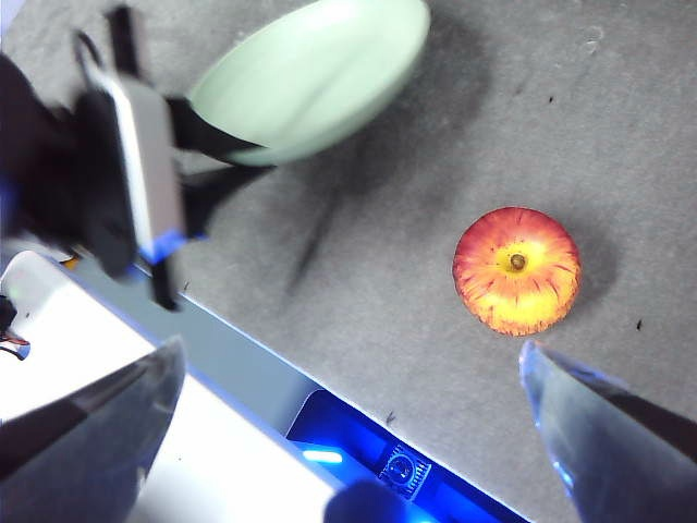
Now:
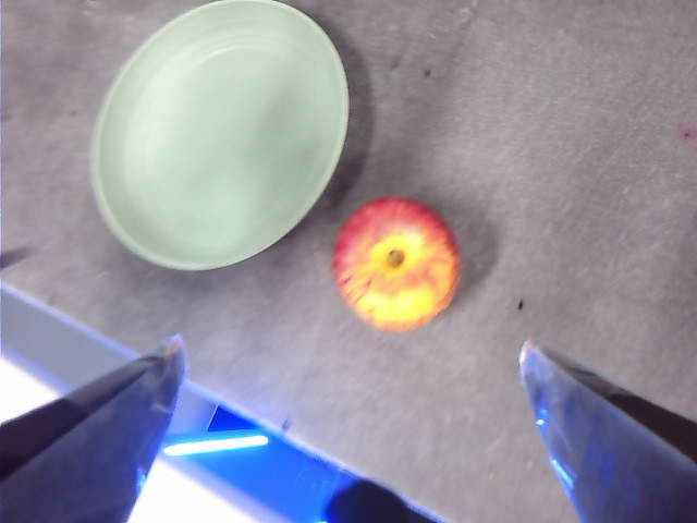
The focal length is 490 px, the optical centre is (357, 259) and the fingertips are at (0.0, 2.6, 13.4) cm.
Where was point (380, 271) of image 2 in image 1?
[502, 273]
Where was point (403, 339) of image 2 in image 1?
[513, 348]
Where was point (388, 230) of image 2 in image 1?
[512, 236]
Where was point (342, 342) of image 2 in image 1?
[450, 346]
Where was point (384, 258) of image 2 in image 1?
[507, 262]
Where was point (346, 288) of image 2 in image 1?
[467, 286]
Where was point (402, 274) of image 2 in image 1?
[524, 277]
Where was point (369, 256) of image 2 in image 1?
[492, 258]
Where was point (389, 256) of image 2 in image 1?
[511, 260]
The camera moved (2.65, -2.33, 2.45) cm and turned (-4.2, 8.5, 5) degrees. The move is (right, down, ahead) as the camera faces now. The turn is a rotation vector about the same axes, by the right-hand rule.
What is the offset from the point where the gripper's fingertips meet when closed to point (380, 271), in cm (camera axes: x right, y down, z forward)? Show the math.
In image 1: (502, 273)
Lens distortion: small
With the camera's turn undone = (502, 273) rotated by (4.2, -8.5, -5) degrees = (425, 228)
Parallax in x = 425 − 380 = 45 px
Pixels from centre = 425 − 357 = 68 px
Depth = (focal length × move right − pixels from centre × move ahead) ÷ parallax = (490 × 2.65 − 68 × 2.45) ÷ 45 = (1298.5 − 166.6) ÷ 45 = 1131.9 ÷ 45 = 25.2 cm
Right of the camera = (x − centre x) × depth ÷ focal length = (380 − 357) × 25.2 ÷ 490 = 1.2 cm
Down from the camera = (y − centre y) × depth ÷ focal length = (271 − 259) × 25.2 ÷ 490 = 0.6 cm
From the fingertips = (right, down, depth) − fingertips = (1.2, 0.6, 25.2) − (0.0, 2.6, 13.4) = (1.2, -2.0, 11.8) cm
Would closing now pinch that exact spot? no
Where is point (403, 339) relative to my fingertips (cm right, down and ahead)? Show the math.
In image 1: (513, 348)
Lens distortion: small
With the camera's turn undone = (513, 348) rotated by (4.2, -8.5, -5) degrees = (440, 299)
Parallax in y = 299 − 339 = -40 px
Pixels from centre = 299 − 259 = 40 px
Depth = (focal length × move down − pixels from centre × move ahead) ÷ parallax = (490 × (-2.33) − 40 × 2.45) ÷ (-40) = (-1141.7 − 98) ÷ (-40) = -1239.7 ÷ (-40) = 31.0 cm
Right of the camera = (x − centre x) × depth ÷ focal length = (403 − 357) × 31.0 ÷ 490 = 2.9 cm
Down from the camera = (y − centre y) × depth ÷ focal length = (339 − 259) × 31.0 ÷ 490 = 5.1 cm
From the fingertips = (right, down, depth) − fingertips = (2.9, 5.1, 31.0) − (0.0, 2.6, 13.4) = (2.9, 2.5, 17.6) cm
Would closing now pinch that exact spot? no
